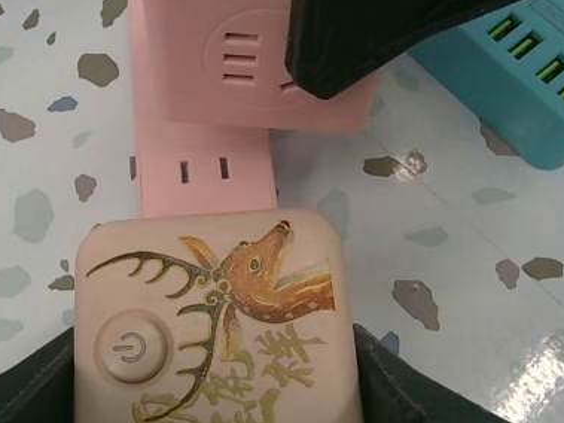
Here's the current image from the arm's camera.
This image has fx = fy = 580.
Measured from the camera, pixel (500, 230) is 21.0 cm away.
Between pixel (110, 40) and pixel (84, 317), the greater distance from the camera belongs to pixel (110, 40).
As for pixel (343, 277) and pixel (313, 158), the farther away is pixel (313, 158).
The picture puts pixel (3, 386) at a depth of 9.6 cm.
Pixel (533, 176) sits 21.8 cm from the camera.
As the crow flies, pixel (533, 176) to pixel (110, 40) is 17.4 cm.
